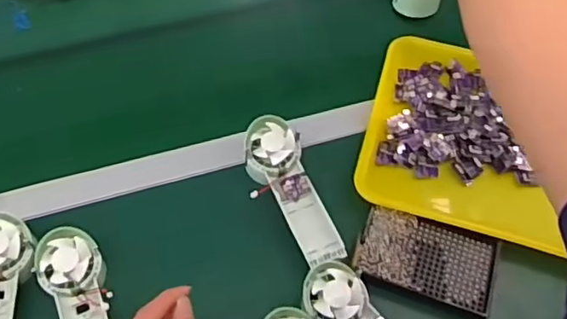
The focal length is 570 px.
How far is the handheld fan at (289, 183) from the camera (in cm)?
62.4
